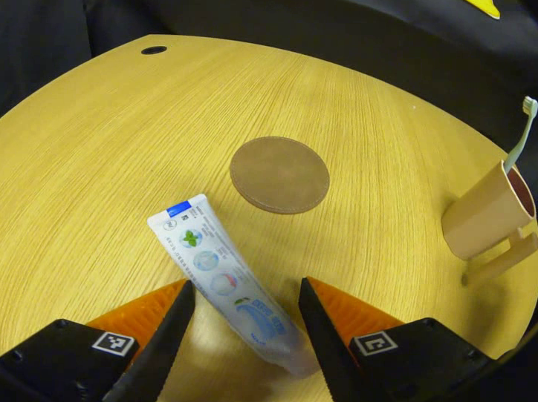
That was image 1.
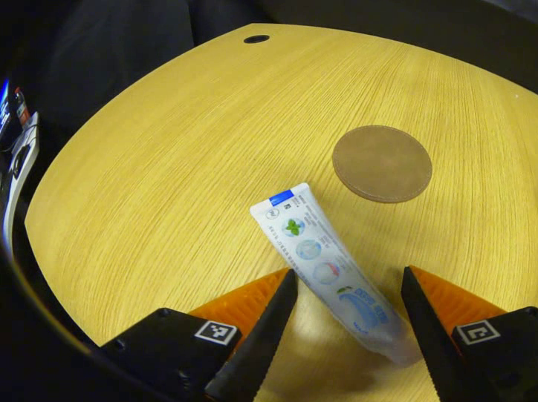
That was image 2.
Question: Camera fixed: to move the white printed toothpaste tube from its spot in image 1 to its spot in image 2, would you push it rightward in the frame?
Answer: yes

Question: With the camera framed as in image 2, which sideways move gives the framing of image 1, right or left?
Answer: right

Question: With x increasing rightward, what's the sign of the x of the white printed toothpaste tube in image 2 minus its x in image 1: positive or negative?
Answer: positive

